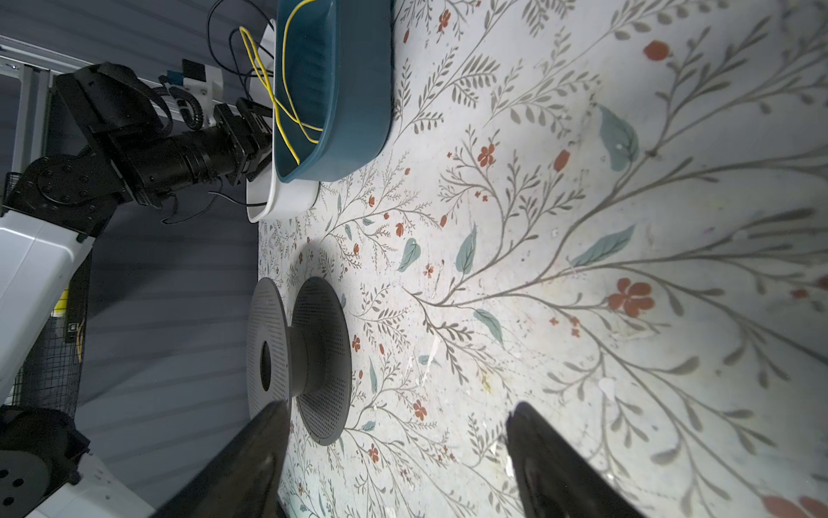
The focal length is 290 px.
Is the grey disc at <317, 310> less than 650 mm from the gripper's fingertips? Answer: Yes
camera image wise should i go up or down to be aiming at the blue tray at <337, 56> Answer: Up
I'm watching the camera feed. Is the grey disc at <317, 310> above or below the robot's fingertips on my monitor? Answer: Above
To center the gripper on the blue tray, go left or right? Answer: Left
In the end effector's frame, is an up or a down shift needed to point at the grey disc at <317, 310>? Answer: Down
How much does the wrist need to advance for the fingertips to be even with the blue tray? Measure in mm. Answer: About 194 mm
